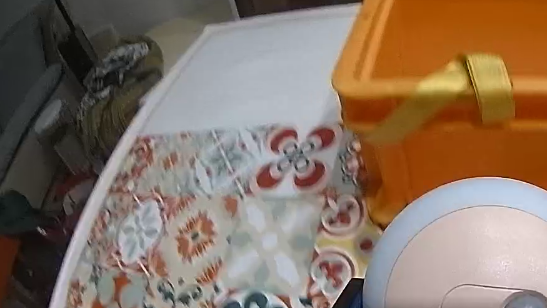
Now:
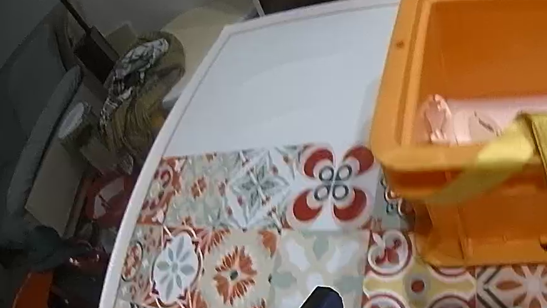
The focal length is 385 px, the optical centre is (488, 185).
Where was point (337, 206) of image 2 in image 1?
[298, 176]
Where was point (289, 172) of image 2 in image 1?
[256, 147]
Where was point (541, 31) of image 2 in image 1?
[491, 23]
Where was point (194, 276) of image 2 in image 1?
[157, 238]
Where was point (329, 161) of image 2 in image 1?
[294, 138]
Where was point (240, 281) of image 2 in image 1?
[200, 241]
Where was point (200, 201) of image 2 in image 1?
[171, 172]
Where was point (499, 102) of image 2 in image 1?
hidden
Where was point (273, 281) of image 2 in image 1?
[231, 240]
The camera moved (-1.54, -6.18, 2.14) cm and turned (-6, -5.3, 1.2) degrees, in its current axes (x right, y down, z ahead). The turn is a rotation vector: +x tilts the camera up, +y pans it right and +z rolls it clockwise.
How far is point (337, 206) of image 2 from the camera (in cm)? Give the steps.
Match in image 1: (298, 176)
Lens distortion: too large to triangulate
Depth by eye ≈ 33.6 cm
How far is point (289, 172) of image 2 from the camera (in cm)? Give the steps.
Match in image 1: (256, 147)
Lens distortion: too large to triangulate
Depth by eye ≈ 35.9 cm
